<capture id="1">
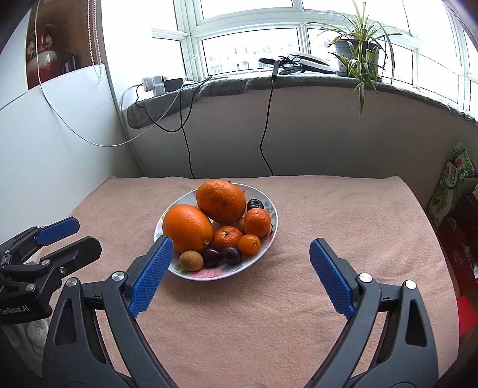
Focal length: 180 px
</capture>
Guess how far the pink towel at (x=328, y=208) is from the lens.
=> About 27.6 centimeters
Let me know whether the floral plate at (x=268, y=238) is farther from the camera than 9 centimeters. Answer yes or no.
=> Yes
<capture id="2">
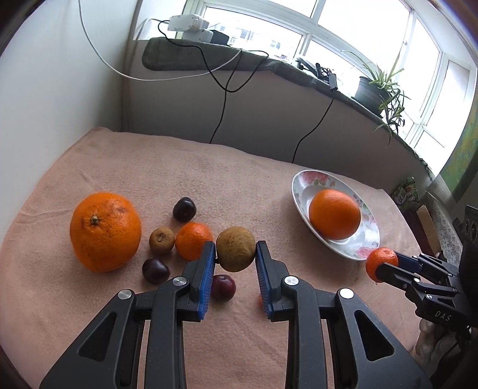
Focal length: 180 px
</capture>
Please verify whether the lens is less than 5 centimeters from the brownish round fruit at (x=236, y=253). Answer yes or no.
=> No
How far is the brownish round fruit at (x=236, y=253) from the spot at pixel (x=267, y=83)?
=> About 41.3 centimeters
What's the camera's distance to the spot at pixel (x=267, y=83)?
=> About 37.3 centimeters
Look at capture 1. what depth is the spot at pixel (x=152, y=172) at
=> About 63.3 centimeters
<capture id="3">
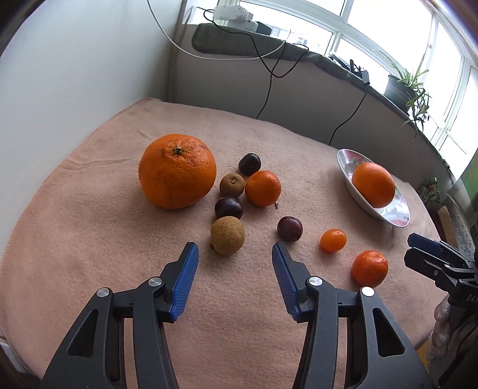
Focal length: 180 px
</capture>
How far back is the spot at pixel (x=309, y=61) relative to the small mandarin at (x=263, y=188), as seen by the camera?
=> About 16.0 centimeters
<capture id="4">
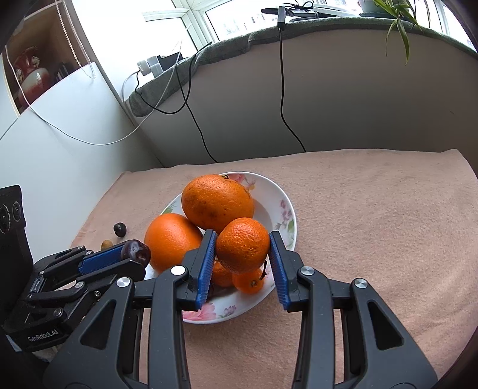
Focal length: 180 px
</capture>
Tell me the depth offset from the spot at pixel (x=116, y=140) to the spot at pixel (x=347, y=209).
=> About -31.0 centimeters
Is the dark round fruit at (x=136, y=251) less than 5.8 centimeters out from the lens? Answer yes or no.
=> No
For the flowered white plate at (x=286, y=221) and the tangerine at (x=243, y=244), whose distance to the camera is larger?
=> The flowered white plate
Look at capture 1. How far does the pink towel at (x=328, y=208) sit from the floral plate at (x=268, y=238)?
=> About 12.9 centimeters
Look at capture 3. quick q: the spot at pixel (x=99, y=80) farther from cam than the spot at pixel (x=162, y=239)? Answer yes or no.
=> Yes
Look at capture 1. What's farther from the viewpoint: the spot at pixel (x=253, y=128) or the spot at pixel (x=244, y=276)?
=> The spot at pixel (x=253, y=128)
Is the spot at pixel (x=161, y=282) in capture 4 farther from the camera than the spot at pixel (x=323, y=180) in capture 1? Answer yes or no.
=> No
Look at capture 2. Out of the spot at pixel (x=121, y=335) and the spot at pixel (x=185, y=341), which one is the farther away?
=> The spot at pixel (x=185, y=341)
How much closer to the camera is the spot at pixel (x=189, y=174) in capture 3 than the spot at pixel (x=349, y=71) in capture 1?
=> 11.5 centimeters
